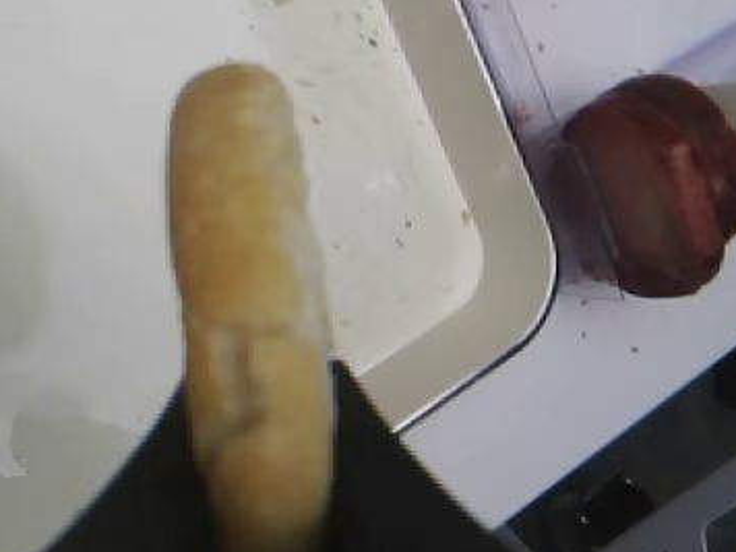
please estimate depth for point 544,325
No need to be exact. Around 35 cm.
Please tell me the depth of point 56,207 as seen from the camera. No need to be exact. Around 26 cm.
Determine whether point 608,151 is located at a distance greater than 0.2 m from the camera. Yes.
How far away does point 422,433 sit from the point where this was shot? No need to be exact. Around 33 cm.
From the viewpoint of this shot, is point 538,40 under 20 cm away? No.
